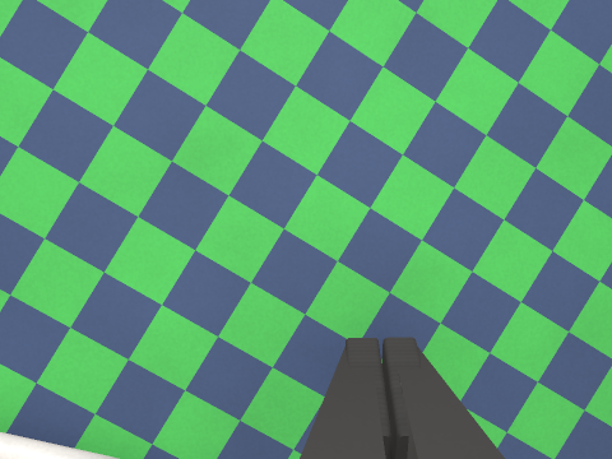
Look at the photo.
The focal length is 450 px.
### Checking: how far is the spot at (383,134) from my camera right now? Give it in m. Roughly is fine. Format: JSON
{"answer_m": 0.11}

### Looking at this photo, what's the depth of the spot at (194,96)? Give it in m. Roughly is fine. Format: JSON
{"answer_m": 0.11}

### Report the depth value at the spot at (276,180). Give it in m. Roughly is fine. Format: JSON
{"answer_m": 0.11}

